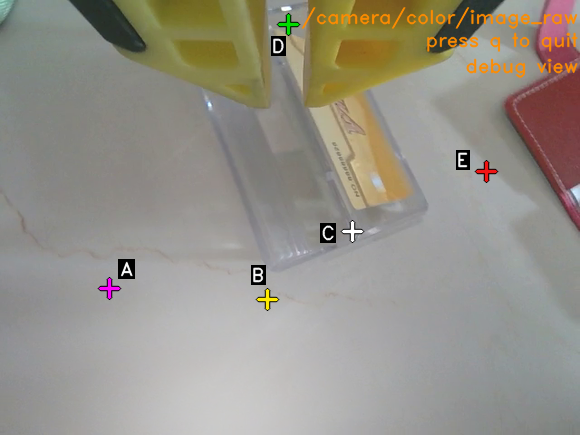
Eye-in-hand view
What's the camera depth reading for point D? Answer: 201 mm
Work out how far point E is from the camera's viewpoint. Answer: 188 mm
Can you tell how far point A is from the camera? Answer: 174 mm
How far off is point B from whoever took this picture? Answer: 174 mm
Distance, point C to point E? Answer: 80 mm
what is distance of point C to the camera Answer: 180 mm
